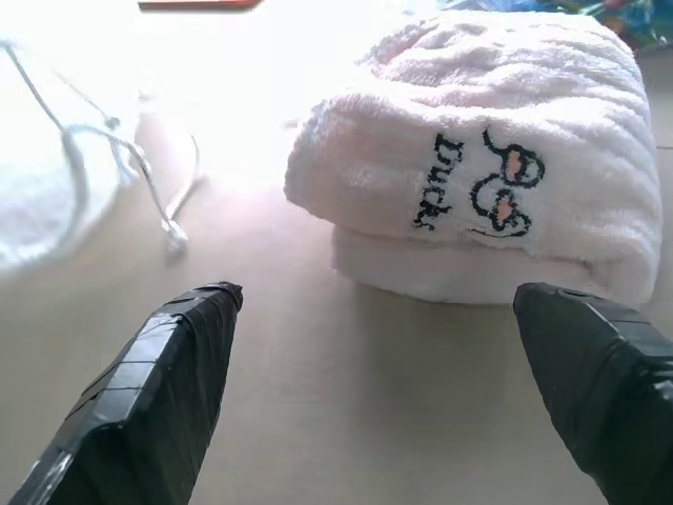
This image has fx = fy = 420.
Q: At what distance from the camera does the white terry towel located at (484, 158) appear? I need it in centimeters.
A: 12.4 cm.
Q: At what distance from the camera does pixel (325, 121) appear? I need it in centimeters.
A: 13.7 cm.
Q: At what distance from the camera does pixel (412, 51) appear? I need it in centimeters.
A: 14.8 cm.
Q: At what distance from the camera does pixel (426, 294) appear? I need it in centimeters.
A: 15.8 cm.
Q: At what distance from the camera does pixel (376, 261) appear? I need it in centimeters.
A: 16.2 cm.
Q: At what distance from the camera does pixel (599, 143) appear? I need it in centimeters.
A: 12.2 cm.
